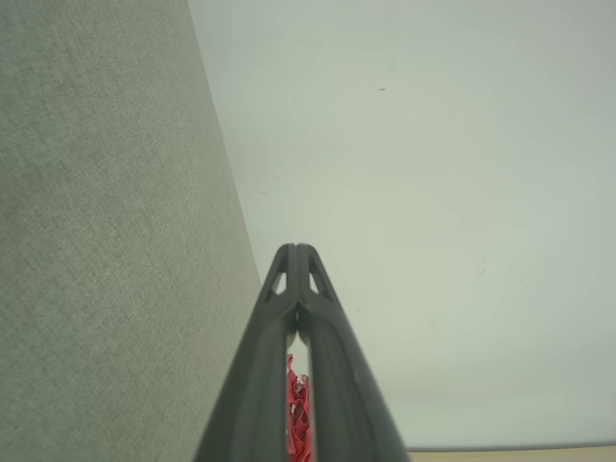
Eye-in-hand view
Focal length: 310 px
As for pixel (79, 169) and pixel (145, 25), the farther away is pixel (145, 25).
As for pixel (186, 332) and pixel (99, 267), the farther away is pixel (186, 332).
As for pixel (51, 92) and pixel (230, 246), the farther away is pixel (230, 246).
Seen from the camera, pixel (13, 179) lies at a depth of 12.5 cm.
